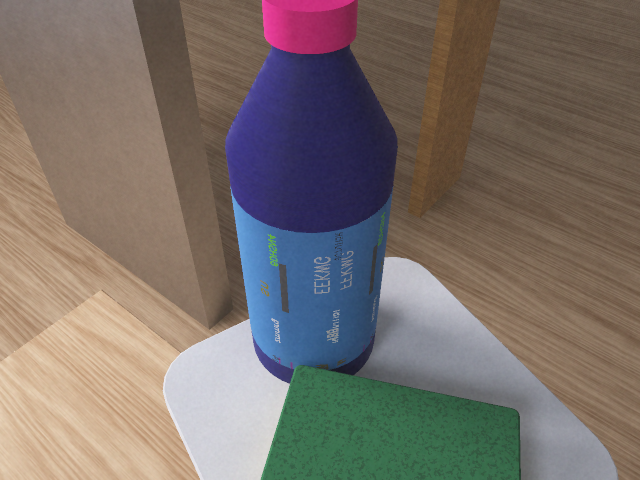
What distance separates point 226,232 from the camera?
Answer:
185.6 centimetres
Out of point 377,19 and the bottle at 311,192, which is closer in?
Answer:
the bottle at 311,192
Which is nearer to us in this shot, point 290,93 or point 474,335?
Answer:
point 290,93
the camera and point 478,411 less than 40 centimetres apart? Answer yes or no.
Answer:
yes
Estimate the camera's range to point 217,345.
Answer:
29.4 centimetres
